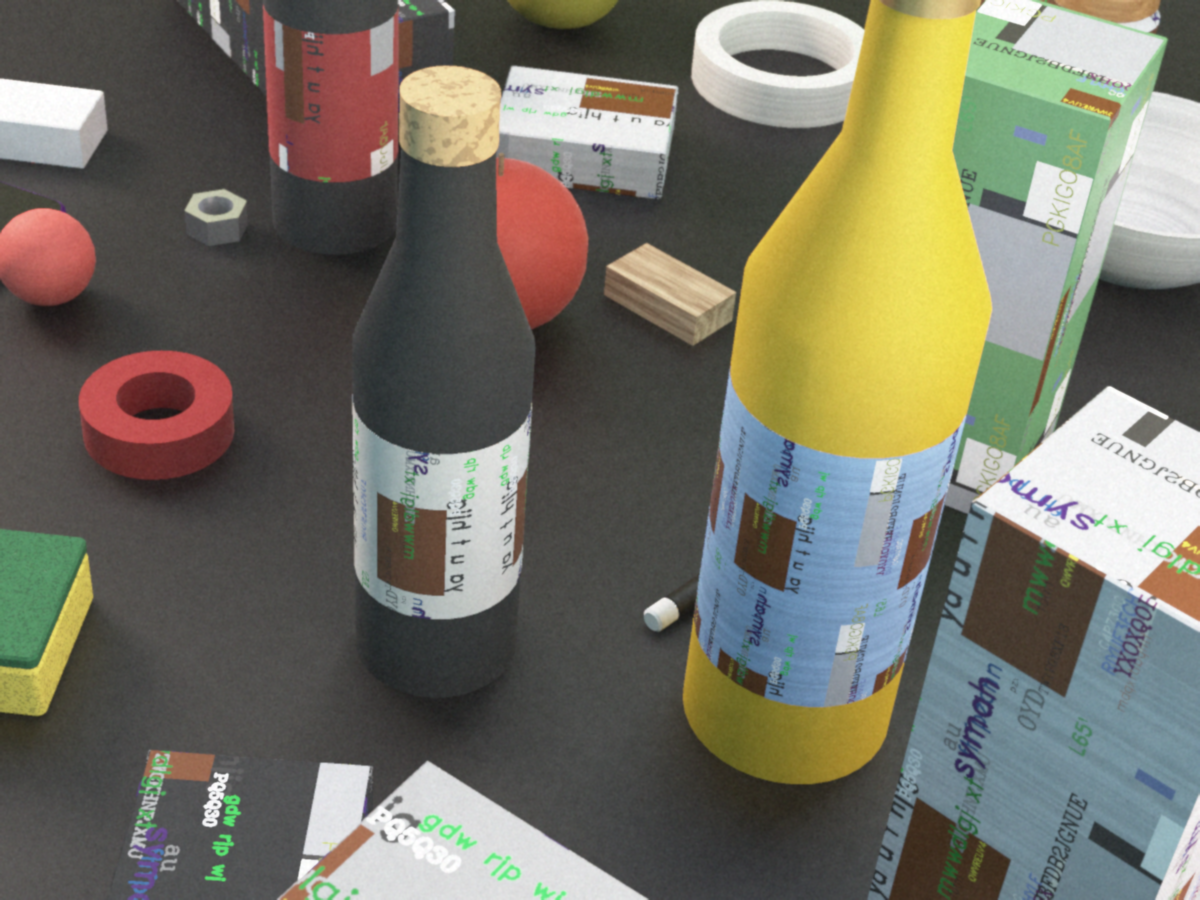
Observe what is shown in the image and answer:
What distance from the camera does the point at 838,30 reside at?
1069 millimetres

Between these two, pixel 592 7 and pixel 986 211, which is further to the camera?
pixel 592 7

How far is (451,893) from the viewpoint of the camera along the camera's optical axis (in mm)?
432

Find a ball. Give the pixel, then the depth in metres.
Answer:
[46, 257], 0.827 metres

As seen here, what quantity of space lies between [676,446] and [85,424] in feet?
0.801

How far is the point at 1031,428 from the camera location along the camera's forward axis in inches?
30.27

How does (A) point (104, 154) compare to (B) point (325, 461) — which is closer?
(B) point (325, 461)

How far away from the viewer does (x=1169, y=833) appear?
473 mm

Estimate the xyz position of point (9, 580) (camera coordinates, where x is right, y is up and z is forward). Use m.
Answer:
(-0.210, -0.046, 0.679)

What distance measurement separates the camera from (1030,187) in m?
0.694

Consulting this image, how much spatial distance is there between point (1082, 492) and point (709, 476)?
334 millimetres

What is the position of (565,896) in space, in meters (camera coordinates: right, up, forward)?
(-0.008, -0.102, 0.434)

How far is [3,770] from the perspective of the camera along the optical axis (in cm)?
65.1

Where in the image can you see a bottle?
(442,409)

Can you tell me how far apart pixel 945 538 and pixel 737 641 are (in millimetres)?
169

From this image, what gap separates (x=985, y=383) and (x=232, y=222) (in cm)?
36.6

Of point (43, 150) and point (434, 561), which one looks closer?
point (434, 561)

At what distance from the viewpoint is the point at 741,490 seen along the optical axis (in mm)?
608

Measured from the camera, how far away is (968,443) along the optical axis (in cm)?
77.1
